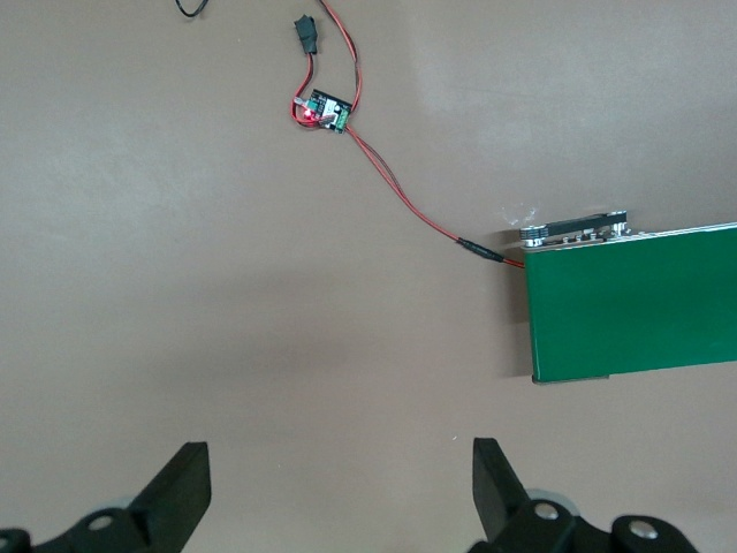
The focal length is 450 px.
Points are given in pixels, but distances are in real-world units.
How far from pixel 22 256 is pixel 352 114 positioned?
0.477 meters

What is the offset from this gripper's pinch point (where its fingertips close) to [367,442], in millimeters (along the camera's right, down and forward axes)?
(5, 159, 447)

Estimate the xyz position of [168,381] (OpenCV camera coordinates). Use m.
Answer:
(-0.281, 0.139, 0.614)

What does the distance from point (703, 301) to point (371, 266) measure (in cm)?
36.5

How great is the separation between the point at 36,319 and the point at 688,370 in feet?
2.836

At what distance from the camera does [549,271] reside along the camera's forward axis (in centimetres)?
47.7

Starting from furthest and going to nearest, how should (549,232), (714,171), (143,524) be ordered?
1. (714,171)
2. (549,232)
3. (143,524)

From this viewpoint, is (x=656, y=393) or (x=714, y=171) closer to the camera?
(x=714, y=171)

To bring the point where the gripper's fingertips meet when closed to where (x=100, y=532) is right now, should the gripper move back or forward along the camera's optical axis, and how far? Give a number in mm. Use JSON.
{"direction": "back", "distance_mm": 65}

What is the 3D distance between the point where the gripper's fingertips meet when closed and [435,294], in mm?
409

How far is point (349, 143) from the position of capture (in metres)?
0.530

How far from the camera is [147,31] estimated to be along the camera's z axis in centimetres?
52.0

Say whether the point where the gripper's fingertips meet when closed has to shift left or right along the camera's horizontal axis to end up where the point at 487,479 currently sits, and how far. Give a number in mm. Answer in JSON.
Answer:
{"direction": "right", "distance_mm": 44}

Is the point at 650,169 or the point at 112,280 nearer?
the point at 650,169

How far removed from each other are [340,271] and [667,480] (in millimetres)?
518

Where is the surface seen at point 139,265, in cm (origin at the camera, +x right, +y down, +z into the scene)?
(-30.4, -2.1, 58.2)

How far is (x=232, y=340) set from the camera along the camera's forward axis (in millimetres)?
594

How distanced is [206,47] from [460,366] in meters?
0.496

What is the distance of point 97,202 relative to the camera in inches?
22.36

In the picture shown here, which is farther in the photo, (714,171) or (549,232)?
(714,171)

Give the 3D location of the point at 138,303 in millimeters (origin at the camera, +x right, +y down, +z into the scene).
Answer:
(-312, 29, 593)

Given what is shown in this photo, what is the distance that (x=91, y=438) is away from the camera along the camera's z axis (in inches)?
25.30

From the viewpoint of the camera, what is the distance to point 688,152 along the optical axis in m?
0.504

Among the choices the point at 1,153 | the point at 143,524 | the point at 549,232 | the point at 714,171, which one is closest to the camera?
the point at 143,524

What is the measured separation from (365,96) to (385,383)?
1.175 ft

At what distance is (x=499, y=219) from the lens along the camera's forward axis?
53.6cm

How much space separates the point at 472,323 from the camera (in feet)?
1.854
